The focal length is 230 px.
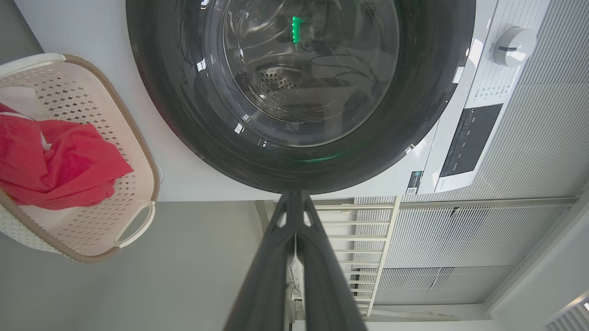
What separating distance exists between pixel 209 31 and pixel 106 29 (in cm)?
15.9

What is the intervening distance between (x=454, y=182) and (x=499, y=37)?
293 millimetres

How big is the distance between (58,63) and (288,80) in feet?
1.107

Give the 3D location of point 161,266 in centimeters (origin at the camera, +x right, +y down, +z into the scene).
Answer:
(-38.8, 31.3, 65.2)

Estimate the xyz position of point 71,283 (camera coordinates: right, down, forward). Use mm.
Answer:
(-414, 229, 397)

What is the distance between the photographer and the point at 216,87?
1.281ft

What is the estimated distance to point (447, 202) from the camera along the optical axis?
59.70 inches

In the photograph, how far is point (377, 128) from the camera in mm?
383

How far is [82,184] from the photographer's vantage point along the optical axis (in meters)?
0.323

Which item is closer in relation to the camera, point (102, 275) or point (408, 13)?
point (408, 13)

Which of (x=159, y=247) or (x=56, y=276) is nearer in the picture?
(x=56, y=276)

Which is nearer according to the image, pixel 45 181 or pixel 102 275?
pixel 45 181

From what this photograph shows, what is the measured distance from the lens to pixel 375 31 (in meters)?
0.328

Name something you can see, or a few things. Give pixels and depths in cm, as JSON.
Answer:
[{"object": "basket", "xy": [137, 137], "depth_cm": 42.6}, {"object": "door", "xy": [184, 119], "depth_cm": 36.9}, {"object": "clothes", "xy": [60, 170], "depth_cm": 30.4}]

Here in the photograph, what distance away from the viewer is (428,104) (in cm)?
33.9

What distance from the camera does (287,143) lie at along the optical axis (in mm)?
426

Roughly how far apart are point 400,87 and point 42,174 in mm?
514

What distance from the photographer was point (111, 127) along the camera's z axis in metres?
0.403
